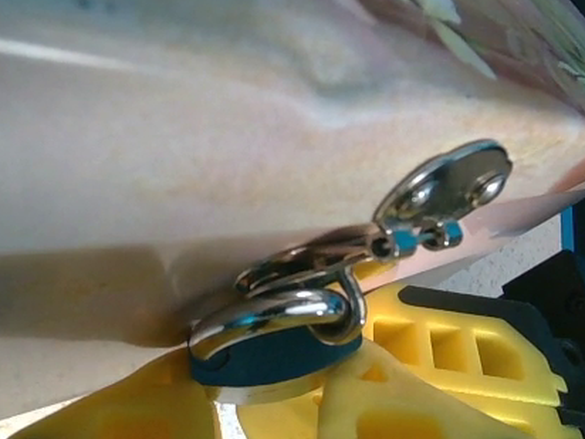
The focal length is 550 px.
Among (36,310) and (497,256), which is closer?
(36,310)

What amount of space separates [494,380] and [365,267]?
0.05m

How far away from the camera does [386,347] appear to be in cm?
12.8

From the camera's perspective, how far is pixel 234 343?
3.26 inches

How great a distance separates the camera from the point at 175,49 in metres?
0.05

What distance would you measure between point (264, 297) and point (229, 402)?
0.02 m

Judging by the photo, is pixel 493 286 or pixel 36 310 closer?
pixel 36 310

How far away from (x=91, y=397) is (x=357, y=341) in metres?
0.04

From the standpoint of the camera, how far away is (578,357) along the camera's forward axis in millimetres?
141

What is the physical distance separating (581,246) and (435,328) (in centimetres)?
56.1

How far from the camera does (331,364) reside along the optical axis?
0.287 feet

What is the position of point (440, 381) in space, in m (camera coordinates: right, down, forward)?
(0.031, 0.033, 0.119)

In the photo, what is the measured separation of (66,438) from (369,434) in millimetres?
37

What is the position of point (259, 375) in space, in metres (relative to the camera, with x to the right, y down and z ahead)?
(-0.005, 0.022, 0.079)

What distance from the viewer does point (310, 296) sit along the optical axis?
0.269 ft

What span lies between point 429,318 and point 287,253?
0.06 metres

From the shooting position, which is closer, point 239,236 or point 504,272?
point 239,236

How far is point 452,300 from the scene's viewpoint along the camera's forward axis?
0.14 m

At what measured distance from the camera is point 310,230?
79 millimetres

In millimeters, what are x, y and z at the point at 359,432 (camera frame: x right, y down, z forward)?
(8, 27, 72)

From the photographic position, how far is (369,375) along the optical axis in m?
0.08
